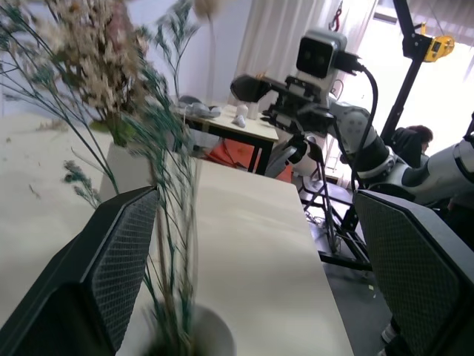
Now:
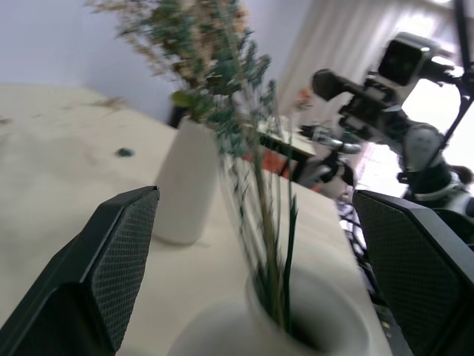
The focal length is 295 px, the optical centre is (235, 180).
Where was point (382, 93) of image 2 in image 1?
[302, 89]
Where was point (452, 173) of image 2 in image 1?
[387, 147]
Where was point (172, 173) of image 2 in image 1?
hidden
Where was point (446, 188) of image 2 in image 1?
[384, 163]
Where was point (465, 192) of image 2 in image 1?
[401, 163]
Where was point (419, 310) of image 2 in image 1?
on the gripper
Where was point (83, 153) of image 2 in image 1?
[28, 186]
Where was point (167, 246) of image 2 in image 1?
hidden
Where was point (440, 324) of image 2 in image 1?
on the gripper
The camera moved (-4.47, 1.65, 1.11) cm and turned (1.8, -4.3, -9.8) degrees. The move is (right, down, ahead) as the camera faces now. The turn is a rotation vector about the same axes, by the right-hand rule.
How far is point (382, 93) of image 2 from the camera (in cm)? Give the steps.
Match in image 1: (302, 89)
Lens distortion: small
With the camera's turn undone = (302, 89) rotated by (-1.8, 4.3, 9.8) degrees = (339, 112)
Disparity in x = 339 - 382 = -43 px
Pixels from centre = 339 - 235 = 104 px
Depth = (focal length * move right - pixels from centre * move ahead) / disparity = (295 * (-4.47) - 104 * 1.11) / (-43) = (-1318.65 - 115.44) / (-43) = -1434.09 / (-43) = 33.4 cm
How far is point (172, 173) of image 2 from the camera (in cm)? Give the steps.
Match in image 1: hidden, so can't triangulate
Depth by eye ≈ 31.8 cm
